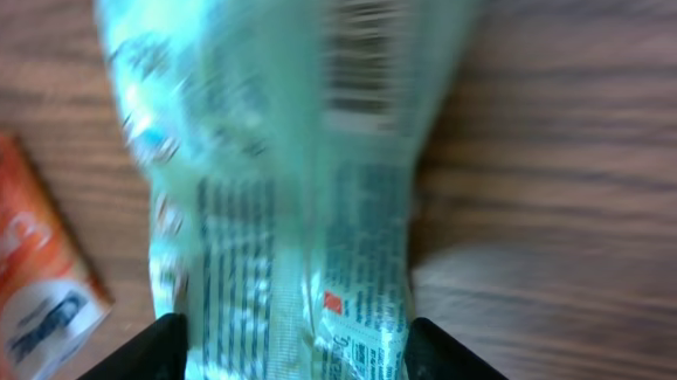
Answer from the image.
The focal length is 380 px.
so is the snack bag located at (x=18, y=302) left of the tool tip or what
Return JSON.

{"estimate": true}

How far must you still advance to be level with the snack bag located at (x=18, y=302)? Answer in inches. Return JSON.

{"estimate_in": 0.8}

